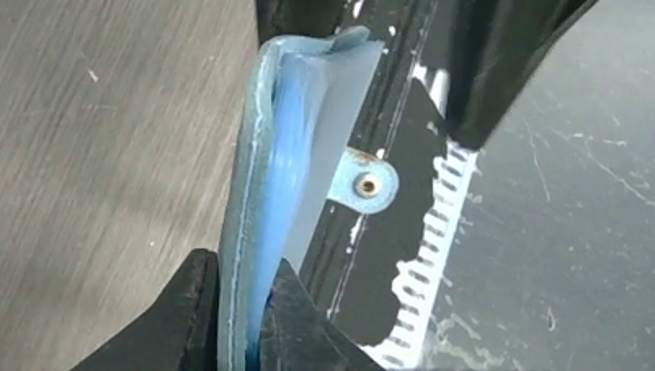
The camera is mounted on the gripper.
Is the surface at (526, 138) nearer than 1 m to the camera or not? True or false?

true

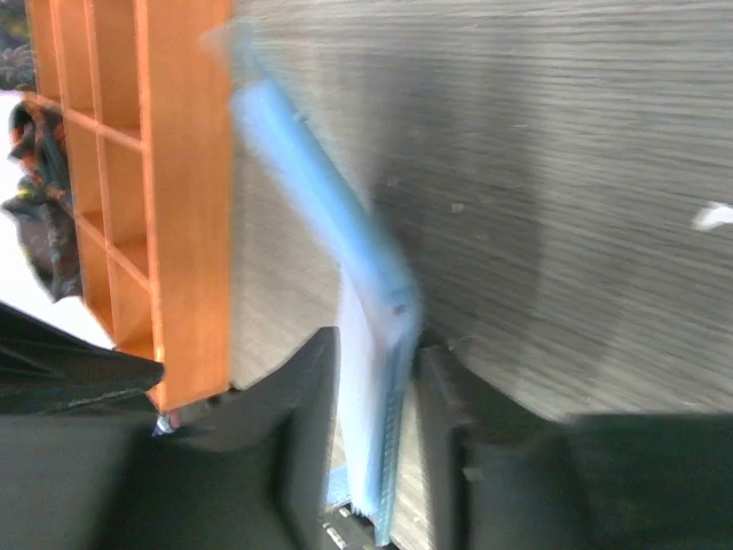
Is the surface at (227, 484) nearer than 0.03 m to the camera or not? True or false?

false

